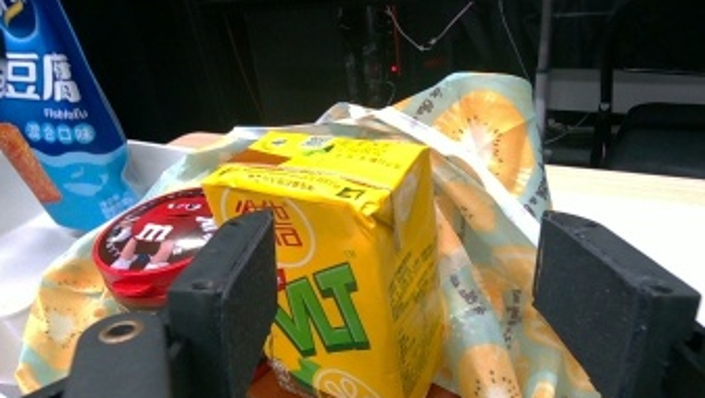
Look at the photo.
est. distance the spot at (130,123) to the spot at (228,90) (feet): 1.1
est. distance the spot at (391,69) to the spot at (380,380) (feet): 6.7
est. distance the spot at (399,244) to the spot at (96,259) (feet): 0.4
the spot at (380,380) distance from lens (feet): 0.5
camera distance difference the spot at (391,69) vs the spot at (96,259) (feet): 6.3
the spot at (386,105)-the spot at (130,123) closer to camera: spot at (130,123)
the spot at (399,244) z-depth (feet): 0.5
